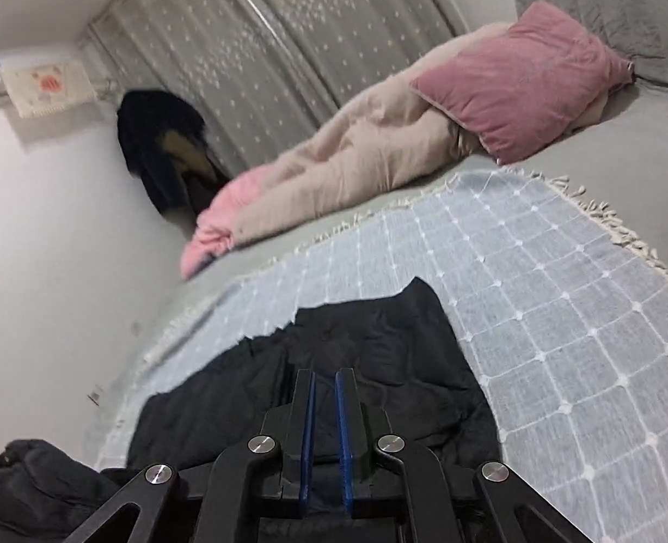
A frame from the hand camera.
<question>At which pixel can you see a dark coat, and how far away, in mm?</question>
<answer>(165, 159), 2021 mm</answer>
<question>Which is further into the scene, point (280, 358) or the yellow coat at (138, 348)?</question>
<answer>I don't see a yellow coat.</answer>
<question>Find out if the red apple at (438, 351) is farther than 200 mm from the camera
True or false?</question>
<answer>I don't see a red apple.</answer>
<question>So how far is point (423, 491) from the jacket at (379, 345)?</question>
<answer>Estimated: 373 mm.</answer>
